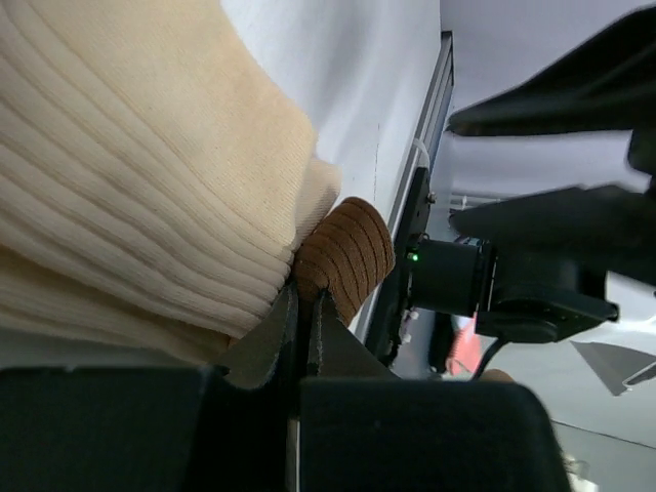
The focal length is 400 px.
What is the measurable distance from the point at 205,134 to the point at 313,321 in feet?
0.187

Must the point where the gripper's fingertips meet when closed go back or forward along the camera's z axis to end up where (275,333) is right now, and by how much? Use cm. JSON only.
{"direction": "back", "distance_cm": 5.1}

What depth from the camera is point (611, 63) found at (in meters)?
0.136

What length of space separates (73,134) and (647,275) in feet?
0.536

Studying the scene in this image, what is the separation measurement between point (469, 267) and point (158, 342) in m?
0.275

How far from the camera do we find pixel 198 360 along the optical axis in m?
0.116

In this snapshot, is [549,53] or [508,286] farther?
[549,53]

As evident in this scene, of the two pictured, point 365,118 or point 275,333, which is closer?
point 275,333

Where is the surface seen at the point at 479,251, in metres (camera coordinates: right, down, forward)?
(0.128, 0.003, 0.336)

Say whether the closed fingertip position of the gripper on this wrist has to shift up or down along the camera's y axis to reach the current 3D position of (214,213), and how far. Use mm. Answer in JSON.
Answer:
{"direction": "up", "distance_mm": 27}

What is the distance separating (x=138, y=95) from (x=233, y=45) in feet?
0.115

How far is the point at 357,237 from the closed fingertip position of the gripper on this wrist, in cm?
2.9

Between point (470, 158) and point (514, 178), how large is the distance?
7.8 cm

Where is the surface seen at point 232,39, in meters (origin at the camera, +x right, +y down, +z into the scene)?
(-0.026, -0.057, 0.109)

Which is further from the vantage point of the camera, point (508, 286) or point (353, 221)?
point (508, 286)

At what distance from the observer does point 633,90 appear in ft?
0.357

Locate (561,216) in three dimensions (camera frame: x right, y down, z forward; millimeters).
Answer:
(85, -12, 144)

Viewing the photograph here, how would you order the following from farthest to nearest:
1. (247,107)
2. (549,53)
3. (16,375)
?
(549,53) > (247,107) > (16,375)

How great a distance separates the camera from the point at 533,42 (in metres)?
0.446

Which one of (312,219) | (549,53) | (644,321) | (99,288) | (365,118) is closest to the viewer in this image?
(99,288)

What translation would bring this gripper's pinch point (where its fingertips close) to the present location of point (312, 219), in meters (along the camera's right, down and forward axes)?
(0.000, -0.029, 0.005)

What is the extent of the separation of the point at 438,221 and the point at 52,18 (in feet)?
1.721

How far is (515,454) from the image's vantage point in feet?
0.098

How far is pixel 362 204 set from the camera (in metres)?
0.160

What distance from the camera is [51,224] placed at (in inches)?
2.97

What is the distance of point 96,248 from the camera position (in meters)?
0.084

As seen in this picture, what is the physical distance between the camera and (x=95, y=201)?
83 mm
